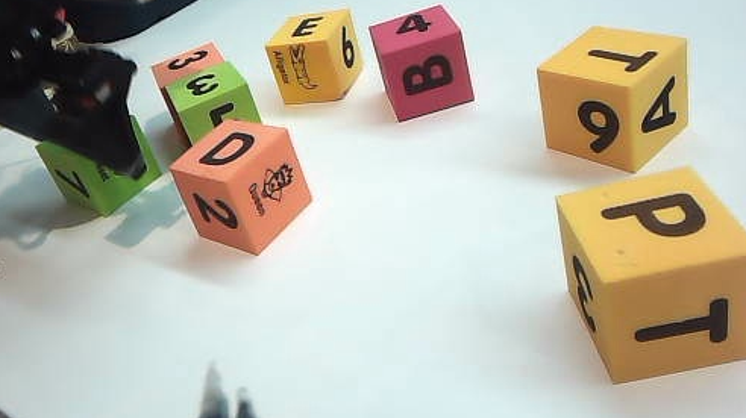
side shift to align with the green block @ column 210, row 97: left 5 cm
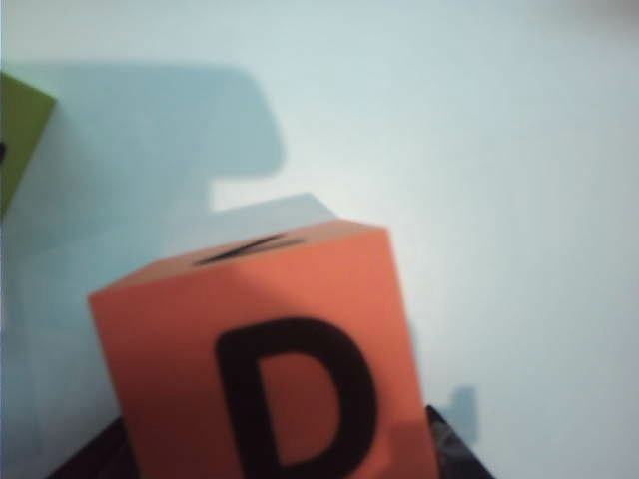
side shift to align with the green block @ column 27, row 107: left 6 cm
